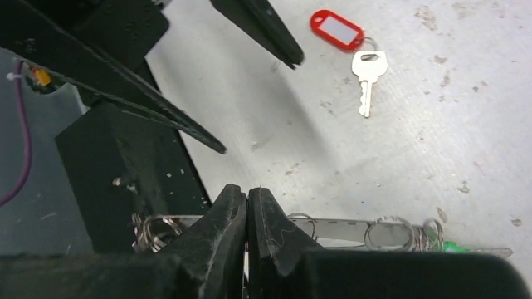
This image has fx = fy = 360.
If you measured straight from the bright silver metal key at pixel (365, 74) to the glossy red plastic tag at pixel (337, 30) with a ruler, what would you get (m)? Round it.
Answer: About 0.04 m
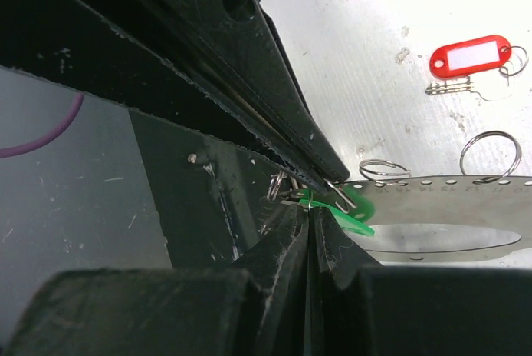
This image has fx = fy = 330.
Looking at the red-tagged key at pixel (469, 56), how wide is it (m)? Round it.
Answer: About 0.02 m
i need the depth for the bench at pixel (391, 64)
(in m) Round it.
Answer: About 0.24 m
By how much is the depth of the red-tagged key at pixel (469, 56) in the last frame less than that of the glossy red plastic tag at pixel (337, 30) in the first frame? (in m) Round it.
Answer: 0.08 m
